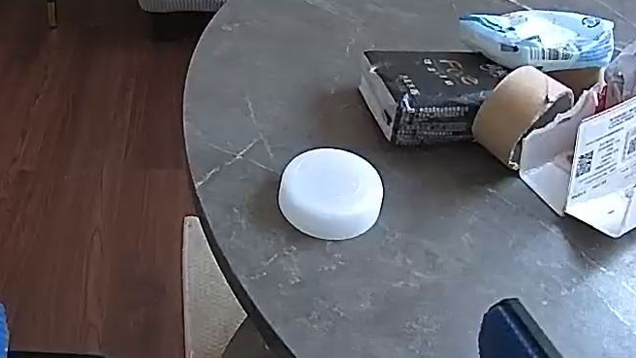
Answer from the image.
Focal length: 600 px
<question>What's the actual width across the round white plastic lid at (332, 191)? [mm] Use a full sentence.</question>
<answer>The true width of the round white plastic lid at (332, 191) is 40mm.</answer>
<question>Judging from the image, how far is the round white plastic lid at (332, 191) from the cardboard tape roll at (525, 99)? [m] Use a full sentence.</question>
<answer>The cardboard tape roll at (525, 99) lies at a distance from the round white plastic lid at (332, 191) of about 0.090m.</answer>
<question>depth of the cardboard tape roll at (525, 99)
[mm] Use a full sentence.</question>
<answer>The estimated depth of the cardboard tape roll at (525, 99) from the camera is 223mm.</answer>
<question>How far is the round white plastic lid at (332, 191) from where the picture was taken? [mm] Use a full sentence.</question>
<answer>Along the camera's viewing axis, the round white plastic lid at (332, 191) is 221mm out.</answer>
